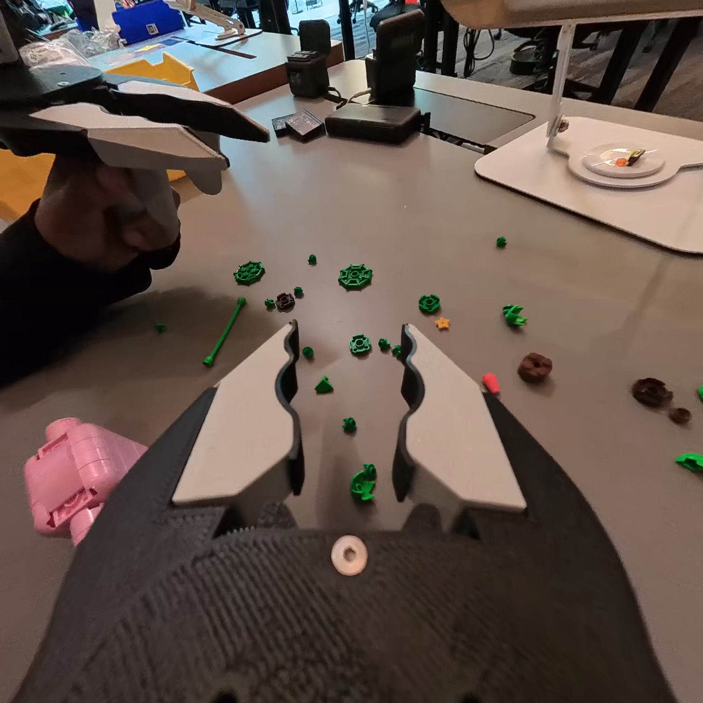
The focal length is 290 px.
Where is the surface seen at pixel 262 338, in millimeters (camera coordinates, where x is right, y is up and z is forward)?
(-71, 10, 234)

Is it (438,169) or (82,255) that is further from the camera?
(438,169)

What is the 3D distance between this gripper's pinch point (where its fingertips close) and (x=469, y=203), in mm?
229

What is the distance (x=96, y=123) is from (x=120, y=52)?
1696 millimetres

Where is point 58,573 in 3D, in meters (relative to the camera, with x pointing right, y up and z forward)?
(-0.159, -0.120, 0.160)

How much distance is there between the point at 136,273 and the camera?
25.4 cm

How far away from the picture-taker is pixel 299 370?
0.694 ft

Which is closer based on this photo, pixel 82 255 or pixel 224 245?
pixel 82 255

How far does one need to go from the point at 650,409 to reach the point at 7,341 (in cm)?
43.4

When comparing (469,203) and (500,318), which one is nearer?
(500,318)

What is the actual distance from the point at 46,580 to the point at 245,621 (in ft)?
0.68

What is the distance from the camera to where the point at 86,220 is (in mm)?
201

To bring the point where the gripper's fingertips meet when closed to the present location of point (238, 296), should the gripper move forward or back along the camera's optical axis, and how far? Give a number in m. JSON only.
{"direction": "forward", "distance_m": 0.115}

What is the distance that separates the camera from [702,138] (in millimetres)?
295

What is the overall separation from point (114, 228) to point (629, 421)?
34.9 centimetres

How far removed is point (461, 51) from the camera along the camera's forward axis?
251.0 centimetres

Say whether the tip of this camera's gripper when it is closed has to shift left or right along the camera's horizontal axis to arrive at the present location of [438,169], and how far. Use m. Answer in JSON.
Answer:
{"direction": "right", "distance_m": 0.100}

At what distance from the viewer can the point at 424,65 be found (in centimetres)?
207.3

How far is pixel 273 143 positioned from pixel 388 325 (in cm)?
41.4

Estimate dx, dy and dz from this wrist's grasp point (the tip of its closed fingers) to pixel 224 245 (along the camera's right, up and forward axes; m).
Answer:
(-0.137, 0.101, 0.166)

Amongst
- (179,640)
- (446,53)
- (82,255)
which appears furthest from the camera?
(446,53)

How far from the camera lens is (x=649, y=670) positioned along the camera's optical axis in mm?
42

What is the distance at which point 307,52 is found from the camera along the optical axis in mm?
531

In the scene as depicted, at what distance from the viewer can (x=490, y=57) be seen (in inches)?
104.26

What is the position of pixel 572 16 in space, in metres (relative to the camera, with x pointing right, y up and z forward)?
(0.135, 0.205, 0.180)

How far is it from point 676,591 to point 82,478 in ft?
0.85

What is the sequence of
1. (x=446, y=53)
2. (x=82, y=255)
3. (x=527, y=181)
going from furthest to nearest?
(x=446, y=53) > (x=527, y=181) > (x=82, y=255)
